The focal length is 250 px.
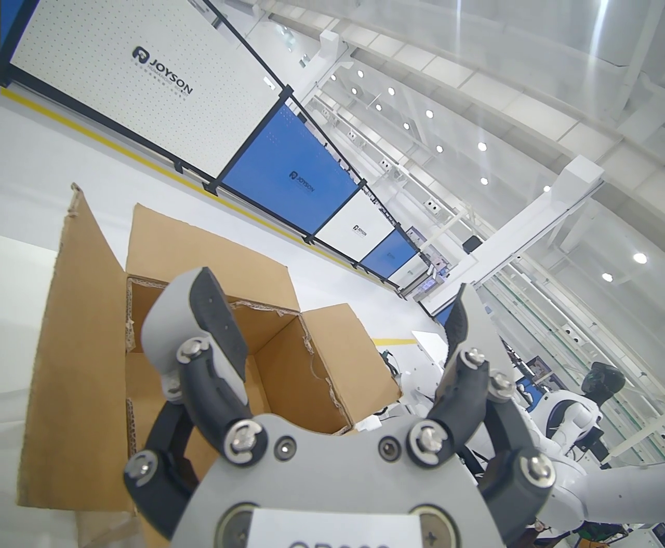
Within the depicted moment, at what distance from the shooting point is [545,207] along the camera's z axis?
5.865 m

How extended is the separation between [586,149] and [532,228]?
2259 millimetres

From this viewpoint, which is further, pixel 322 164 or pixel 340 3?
pixel 340 3

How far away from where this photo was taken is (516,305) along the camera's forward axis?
8149mm

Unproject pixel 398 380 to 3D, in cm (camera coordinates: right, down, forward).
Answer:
(15.2, 26.9, 62.6)

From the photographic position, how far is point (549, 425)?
135.1cm

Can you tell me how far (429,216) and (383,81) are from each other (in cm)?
488.6

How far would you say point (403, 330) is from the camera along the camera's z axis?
4.477 meters

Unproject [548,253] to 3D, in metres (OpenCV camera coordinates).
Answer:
(6.843, -0.688, 7.823)

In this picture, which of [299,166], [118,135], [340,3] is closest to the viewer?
[118,135]

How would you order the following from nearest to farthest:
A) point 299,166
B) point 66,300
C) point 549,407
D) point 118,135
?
point 66,300, point 549,407, point 118,135, point 299,166

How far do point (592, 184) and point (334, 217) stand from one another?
19.780ft

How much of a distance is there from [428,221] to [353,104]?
5018mm

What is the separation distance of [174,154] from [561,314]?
10451mm

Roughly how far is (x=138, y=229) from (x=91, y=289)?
0.565ft

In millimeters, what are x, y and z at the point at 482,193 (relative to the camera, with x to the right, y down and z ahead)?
(4608, -2596, 7840)

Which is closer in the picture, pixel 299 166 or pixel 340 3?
pixel 299 166

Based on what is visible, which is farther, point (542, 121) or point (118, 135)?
point (542, 121)

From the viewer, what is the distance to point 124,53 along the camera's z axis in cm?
142.9

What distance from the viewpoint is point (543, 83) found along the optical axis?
5709 millimetres

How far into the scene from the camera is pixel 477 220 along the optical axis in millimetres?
7691

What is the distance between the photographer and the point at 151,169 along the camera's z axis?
6.061 feet

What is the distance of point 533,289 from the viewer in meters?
7.958
